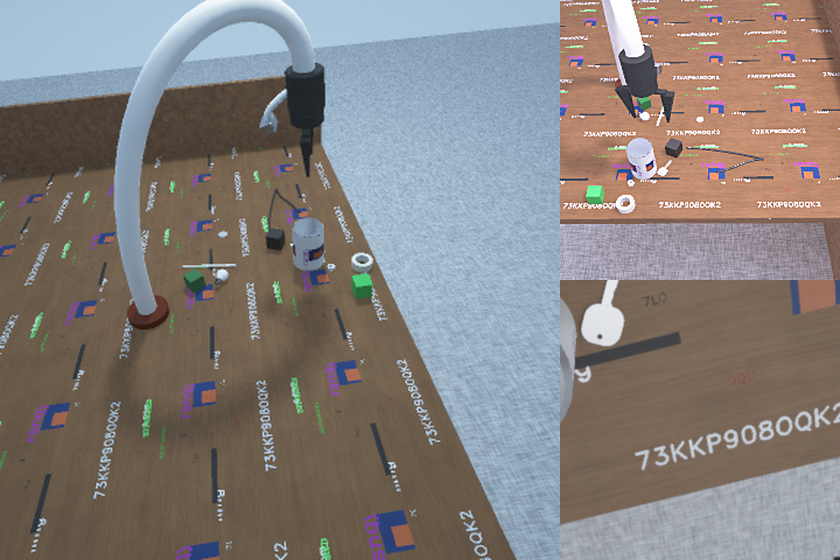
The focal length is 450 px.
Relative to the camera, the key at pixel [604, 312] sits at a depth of 0.30 m.
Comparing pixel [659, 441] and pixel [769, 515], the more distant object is pixel [769, 515].
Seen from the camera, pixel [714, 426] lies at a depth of 0.37 m.
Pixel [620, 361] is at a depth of 0.32 m.
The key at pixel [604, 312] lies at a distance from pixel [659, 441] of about 0.11 m.
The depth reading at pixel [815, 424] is 0.39 m.
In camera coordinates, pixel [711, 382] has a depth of 0.35 m.
